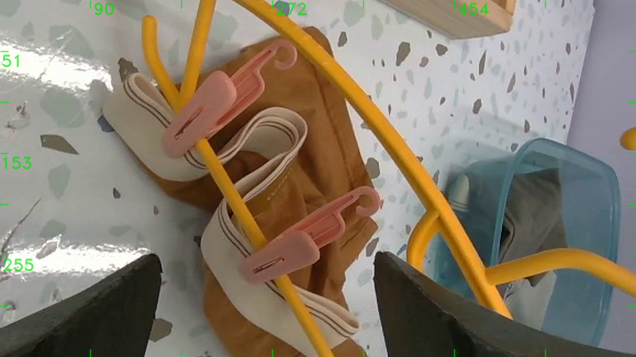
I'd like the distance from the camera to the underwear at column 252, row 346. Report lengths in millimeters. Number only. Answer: 253
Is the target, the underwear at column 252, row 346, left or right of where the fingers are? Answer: left
